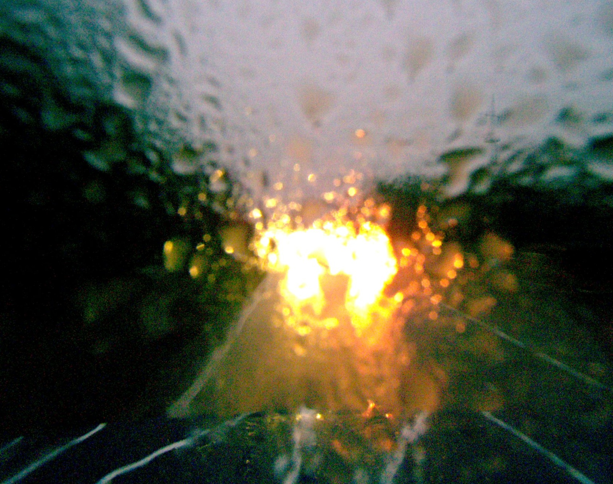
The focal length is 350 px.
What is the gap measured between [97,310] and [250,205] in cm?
3033

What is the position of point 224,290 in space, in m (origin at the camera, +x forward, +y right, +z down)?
(10.78, -2.57, 1.50)

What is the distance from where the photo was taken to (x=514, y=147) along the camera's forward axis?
3340 cm

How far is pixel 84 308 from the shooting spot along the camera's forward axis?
8.69 metres

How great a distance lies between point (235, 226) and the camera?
33.2m

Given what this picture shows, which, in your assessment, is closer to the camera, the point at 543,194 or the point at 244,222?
the point at 543,194

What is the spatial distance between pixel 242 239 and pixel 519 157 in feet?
86.9

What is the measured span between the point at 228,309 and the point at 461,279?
22.5 ft

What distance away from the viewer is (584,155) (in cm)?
2498

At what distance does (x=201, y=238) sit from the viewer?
21.8 metres

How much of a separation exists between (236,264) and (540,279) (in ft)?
45.6

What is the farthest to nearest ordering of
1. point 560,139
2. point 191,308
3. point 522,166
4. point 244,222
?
point 560,139 > point 244,222 > point 522,166 > point 191,308

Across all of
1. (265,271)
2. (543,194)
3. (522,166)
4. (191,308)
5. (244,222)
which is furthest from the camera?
(244,222)

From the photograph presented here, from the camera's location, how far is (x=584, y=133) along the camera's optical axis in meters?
50.5

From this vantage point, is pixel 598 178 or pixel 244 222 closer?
pixel 598 178

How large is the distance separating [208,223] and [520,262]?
2018cm

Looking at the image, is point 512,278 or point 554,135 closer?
point 512,278

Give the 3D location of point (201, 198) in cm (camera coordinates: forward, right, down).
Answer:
(2532, -774, -317)

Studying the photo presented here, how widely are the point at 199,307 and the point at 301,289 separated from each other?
2.70 meters

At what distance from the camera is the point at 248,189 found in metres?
79.1

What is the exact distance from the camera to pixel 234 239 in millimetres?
33949

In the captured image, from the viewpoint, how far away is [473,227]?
36.6m

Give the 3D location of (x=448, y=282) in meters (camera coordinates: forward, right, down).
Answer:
(9.84, 4.02, 1.15)
